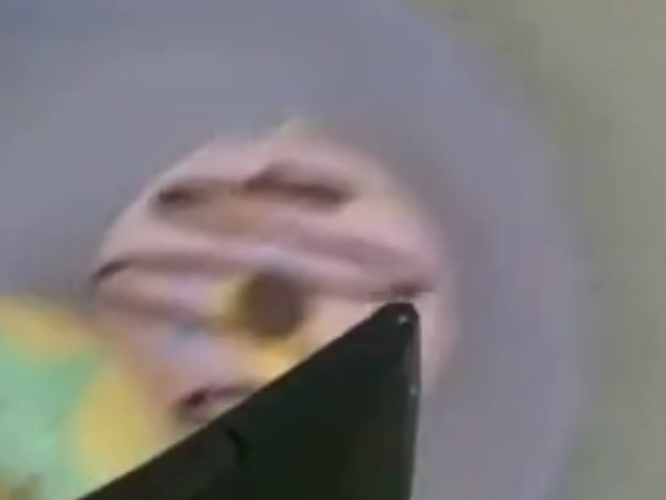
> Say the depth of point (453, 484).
24.8 centimeters
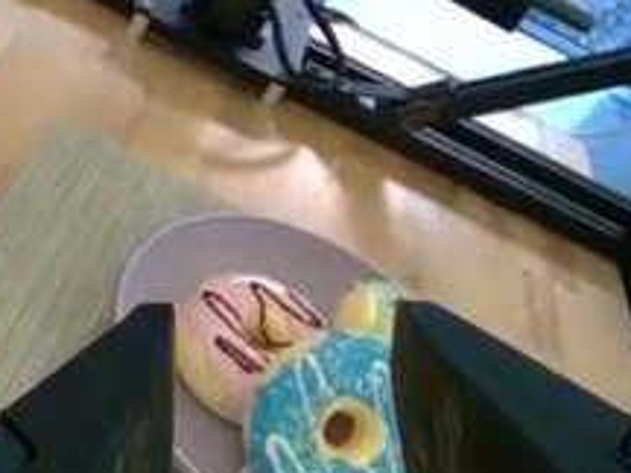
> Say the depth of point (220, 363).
44.1 centimeters
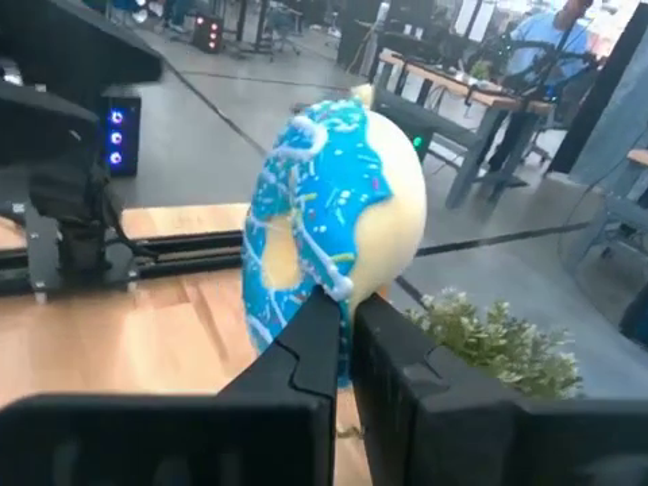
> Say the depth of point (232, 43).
503.7 centimeters
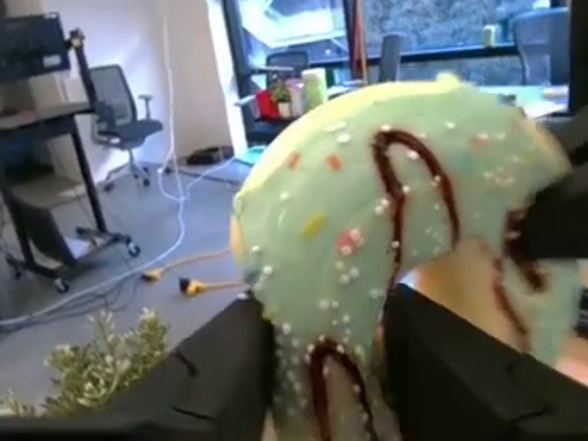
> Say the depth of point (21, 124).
317.8 centimeters
